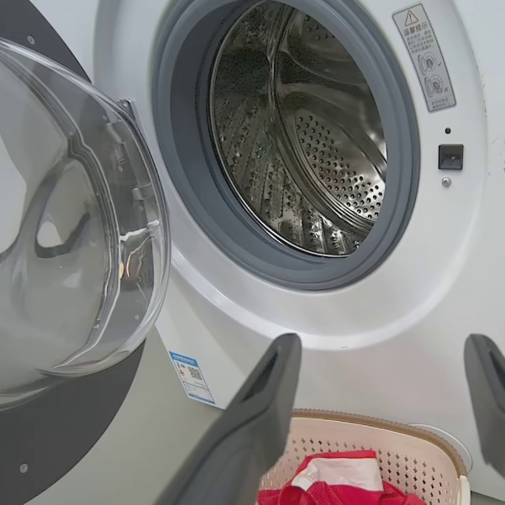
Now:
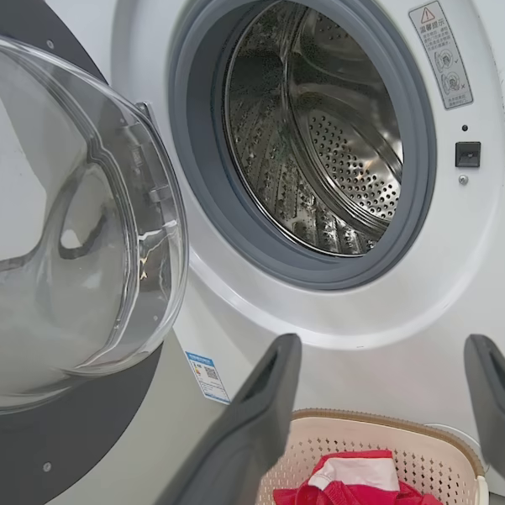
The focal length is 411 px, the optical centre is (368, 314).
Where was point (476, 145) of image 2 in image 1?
[458, 148]
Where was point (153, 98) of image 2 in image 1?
[136, 96]
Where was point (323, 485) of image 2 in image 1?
[306, 485]
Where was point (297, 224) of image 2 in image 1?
[283, 224]
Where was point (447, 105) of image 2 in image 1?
[430, 107]
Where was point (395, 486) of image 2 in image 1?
[378, 487]
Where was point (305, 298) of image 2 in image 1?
[290, 298]
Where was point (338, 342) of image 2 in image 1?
[323, 342]
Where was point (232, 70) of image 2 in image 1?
[217, 68]
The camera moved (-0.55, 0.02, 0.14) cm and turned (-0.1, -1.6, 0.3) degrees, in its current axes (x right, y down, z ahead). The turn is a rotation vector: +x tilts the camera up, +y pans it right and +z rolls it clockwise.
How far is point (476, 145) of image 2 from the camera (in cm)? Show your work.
Same point in image 1: (458, 148)
Lens distortion: small
Without the rotation = (458, 148) rotated by (0.1, 1.6, -0.3) degrees = (469, 146)
Disparity in x = 469 - 476 = -7 px, too small to triangulate
Depth by eye ~ 38.2 cm
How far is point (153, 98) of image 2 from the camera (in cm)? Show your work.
Same point in image 1: (136, 96)
Lens distortion: small
Without the rotation = (136, 96) rotated by (0.1, 1.6, -0.3) degrees = (150, 100)
Disparity in x = 150 - 153 = -3 px, too small to triangulate
Depth by eye ~ 52.8 cm
